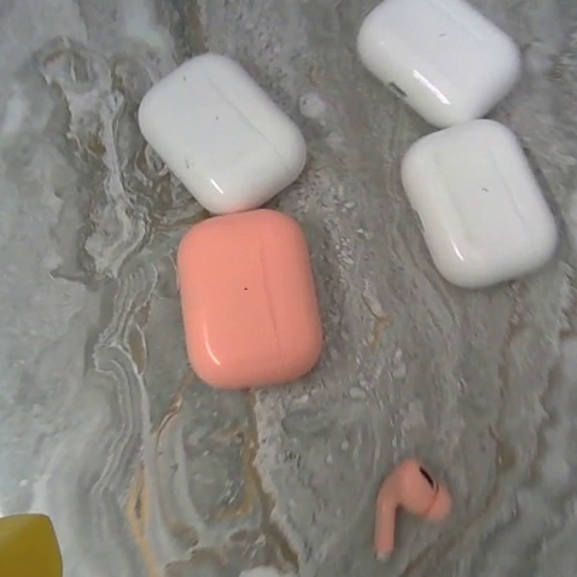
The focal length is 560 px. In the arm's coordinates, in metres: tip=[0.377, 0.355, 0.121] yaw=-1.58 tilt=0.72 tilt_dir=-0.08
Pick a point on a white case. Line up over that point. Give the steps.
White case: pixel (220, 132)
Spot straight below the gripper: (313, 509)
Gap right in the image: about -0.031 m
Gap up in the image: about 0.126 m
Image right, in the arm's axes = (cos(yaw), sin(yaw)) = (cos(-1.58), sin(-1.58)) = (-0.009, -1.000)
Image up, in the arm's axes = (-sin(yaw), cos(yaw)) = (1.000, -0.009)
Move = gap right * image right + gap up * image up = -0.031 * (-0.009, -1.000) + 0.126 * (1.000, -0.009) = (0.126, 0.030) m
Target = tip + move = (0.377, 0.355) + (0.126, 0.030) = (0.503, 0.385) m
Length of the move = sqrt(0.126^2 + 0.030^2) = 0.130 m
Lined up to begin with (within 0.02 m)? 0.130 >= 0.02, so no
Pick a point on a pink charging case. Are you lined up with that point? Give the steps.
Pink charging case: pixel (249, 297)
Spot straight below the gripper: (313, 509)
Gap right in the image: about -0.021 m
Gap up in the image: about 0.067 m
Image right, in the arm's axes = (cos(yaw), sin(yaw)) = (cos(-1.58), sin(-1.58)) = (-0.009, -1.000)
Image up, in the arm's axes = (-sin(yaw), cos(yaw)) = (1.000, -0.009)
Move = gap right * image right + gap up * image up = -0.021 * (-0.009, -1.000) + 0.067 * (1.000, -0.009) = (0.067, 0.020) m
Target = tip + move = (0.377, 0.355) + (0.067, 0.020) = (0.444, 0.375) m
Length of the move = sqrt(0.067^2 + 0.020^2) = 0.070 m
Lined up (within 0.02 m)? 0.070 >= 0.02, so no
